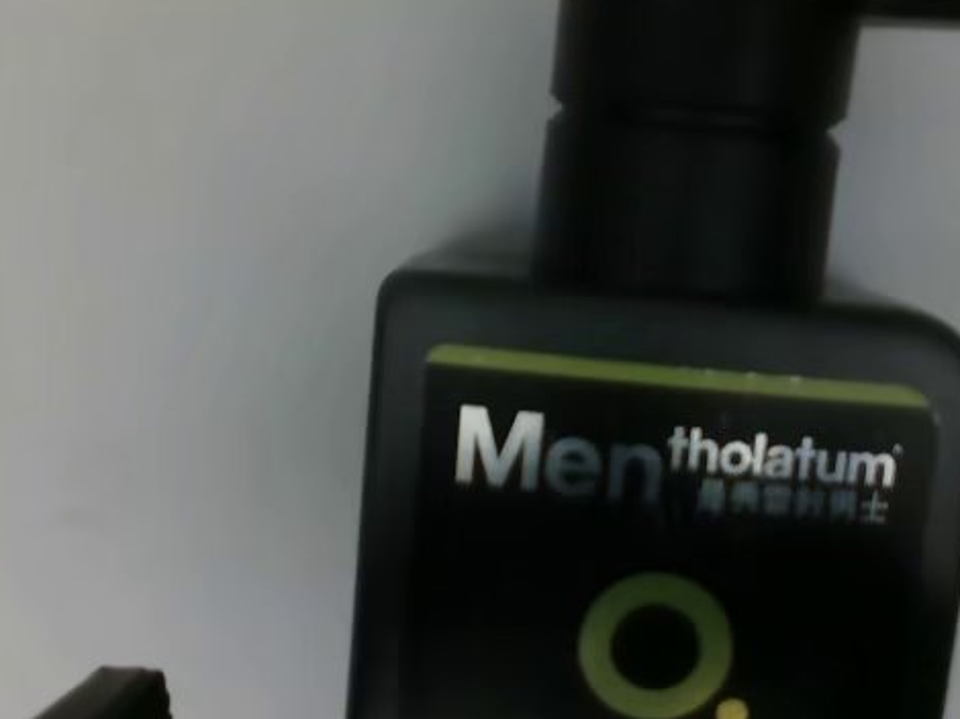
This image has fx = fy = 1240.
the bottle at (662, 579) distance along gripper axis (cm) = 0.7
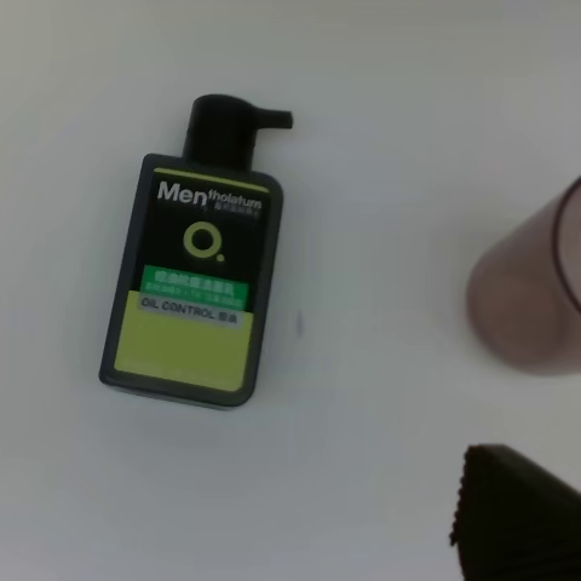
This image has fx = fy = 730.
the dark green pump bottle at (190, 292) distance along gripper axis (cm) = 17.4
